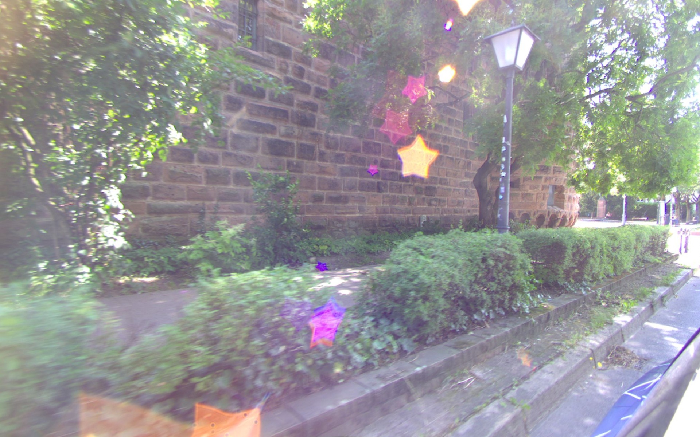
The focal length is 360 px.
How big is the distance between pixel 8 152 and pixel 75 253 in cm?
174

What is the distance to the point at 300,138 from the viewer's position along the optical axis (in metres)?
10.0

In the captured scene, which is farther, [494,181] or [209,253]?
[494,181]

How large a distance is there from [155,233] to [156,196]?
76cm

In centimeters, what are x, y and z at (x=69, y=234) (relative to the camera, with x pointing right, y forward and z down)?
(-391, 512, 27)

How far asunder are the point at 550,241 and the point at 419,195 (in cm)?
863

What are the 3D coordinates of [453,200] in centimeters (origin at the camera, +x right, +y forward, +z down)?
(452, 1517, -55)

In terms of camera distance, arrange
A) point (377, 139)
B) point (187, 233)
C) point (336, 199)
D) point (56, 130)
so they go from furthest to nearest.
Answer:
point (377, 139) → point (336, 199) → point (187, 233) → point (56, 130)

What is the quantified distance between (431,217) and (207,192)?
8.81 meters

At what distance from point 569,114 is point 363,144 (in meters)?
6.29

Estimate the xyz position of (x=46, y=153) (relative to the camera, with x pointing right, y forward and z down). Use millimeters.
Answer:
(-4170, 5048, -814)

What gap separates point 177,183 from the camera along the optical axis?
7.91 meters

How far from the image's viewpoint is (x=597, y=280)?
600 centimetres

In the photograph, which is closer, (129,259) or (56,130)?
(56,130)

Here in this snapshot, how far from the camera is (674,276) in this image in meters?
7.45

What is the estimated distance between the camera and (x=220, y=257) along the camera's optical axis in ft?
20.1

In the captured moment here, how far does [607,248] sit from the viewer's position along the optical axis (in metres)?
5.95

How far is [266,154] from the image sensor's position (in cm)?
935

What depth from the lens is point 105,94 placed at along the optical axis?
11.8 ft

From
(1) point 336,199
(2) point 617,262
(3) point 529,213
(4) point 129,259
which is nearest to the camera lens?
(4) point 129,259

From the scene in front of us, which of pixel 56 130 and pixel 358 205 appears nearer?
pixel 56 130

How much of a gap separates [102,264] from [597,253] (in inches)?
299

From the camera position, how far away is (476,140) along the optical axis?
6.80 m
